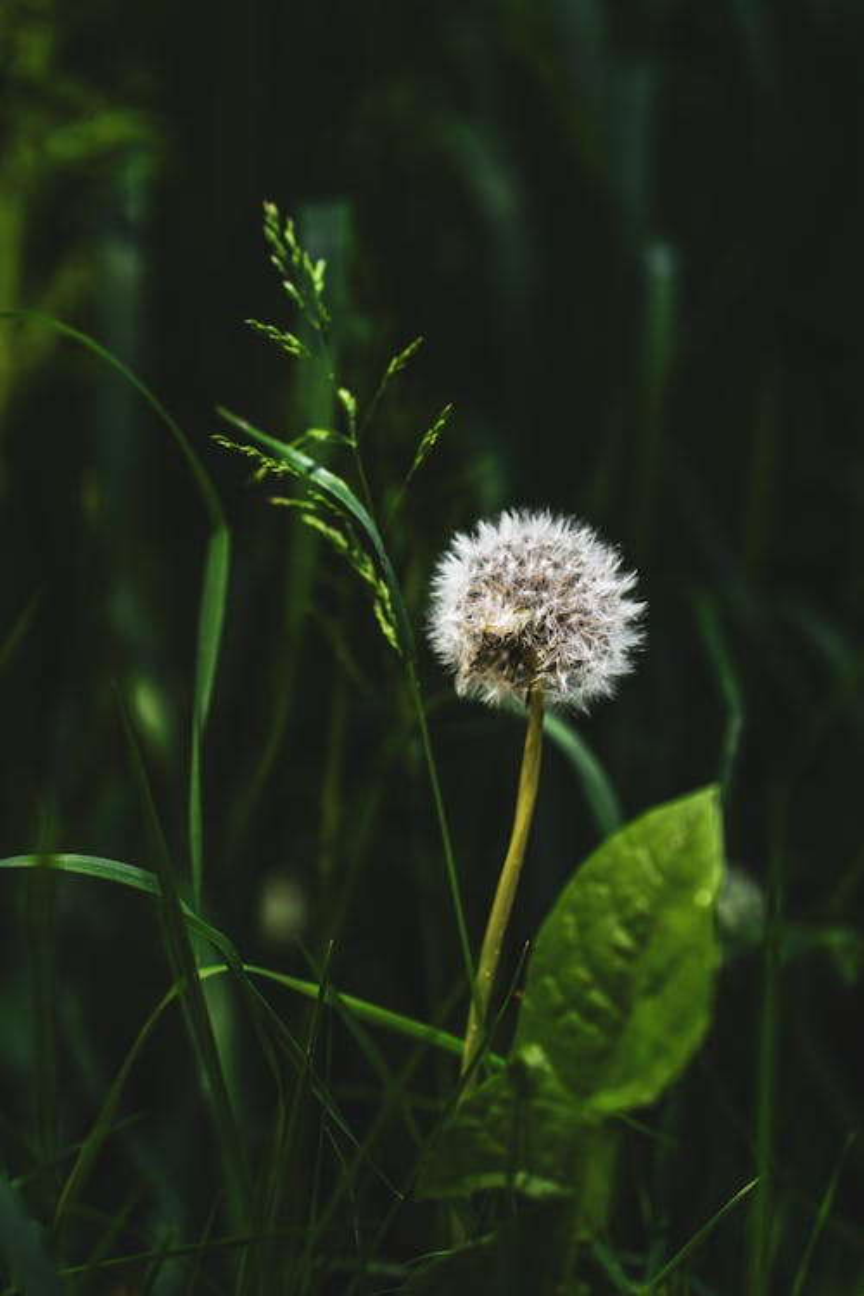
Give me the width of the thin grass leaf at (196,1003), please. about 0.2 inches
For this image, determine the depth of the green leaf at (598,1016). about 16.0 inches
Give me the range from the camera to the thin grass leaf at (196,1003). about 15.6 inches
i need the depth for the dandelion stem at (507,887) about 15.8 inches
